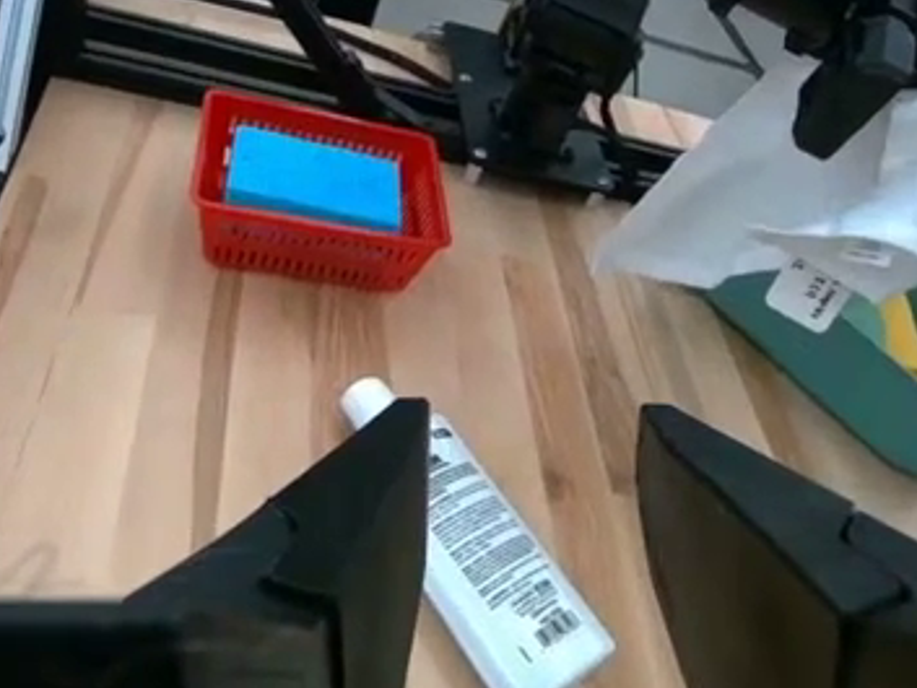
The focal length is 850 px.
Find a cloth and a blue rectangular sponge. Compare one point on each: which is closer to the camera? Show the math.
Cloth: at (897, 214), depth ~ 38.7 cm
Blue rectangular sponge: at (294, 175), depth ~ 50.4 cm
Depths: 38.7 < 50.4
Closer: cloth
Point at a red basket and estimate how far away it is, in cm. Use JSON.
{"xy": [261, 240], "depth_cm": 49.2}
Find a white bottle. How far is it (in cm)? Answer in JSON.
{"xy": [533, 639], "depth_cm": 37.3}
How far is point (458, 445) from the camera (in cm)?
44.0
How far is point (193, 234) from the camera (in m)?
0.525
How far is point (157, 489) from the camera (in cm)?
40.0
